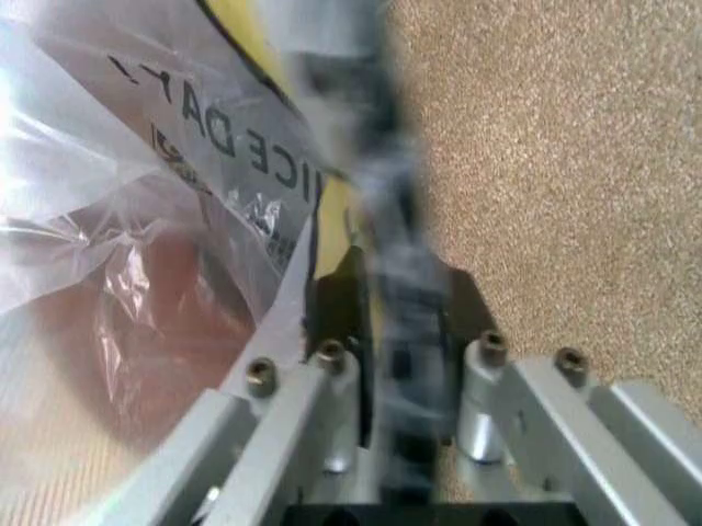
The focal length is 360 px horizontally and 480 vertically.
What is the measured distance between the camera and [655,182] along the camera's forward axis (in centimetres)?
22.1

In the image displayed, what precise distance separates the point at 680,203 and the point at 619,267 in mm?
42

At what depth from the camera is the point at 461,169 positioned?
10.73 inches

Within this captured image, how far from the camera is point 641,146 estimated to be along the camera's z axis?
0.730 ft

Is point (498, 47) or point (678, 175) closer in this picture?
point (678, 175)

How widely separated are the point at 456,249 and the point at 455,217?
19 millimetres

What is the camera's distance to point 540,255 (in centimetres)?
25.4

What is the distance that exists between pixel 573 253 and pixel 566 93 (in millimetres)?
82

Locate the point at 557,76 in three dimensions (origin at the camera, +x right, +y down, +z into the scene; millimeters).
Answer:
(143, -97, 240)

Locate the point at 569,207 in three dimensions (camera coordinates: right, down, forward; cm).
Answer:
(15.3, -3.0, 24.3)

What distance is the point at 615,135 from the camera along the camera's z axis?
0.748 feet

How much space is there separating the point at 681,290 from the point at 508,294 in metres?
0.10

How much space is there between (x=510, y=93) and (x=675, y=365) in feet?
0.56

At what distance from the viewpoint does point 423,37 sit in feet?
0.91

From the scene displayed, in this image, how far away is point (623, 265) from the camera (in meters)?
0.23

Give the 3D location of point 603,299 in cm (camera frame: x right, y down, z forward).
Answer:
(17.4, 1.7, 23.9)

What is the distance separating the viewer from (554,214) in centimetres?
24.7

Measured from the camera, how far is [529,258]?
25.7cm

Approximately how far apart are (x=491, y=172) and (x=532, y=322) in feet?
0.29
